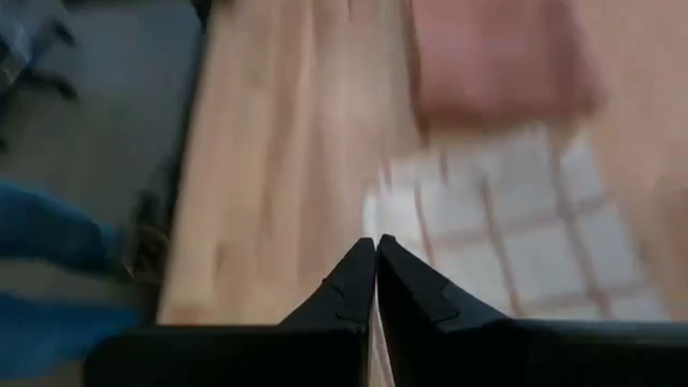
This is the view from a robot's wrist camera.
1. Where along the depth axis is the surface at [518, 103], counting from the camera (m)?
Its depth is about 0.366m.
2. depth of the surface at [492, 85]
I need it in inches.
Roughly 15.0in from the viewpoint.
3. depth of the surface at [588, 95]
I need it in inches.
That's 13.9in.
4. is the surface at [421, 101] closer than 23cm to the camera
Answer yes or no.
no
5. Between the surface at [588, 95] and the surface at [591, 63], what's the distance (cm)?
It comes to 4.2cm.
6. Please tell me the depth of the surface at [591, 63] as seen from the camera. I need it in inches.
I'd estimate 14.5in.
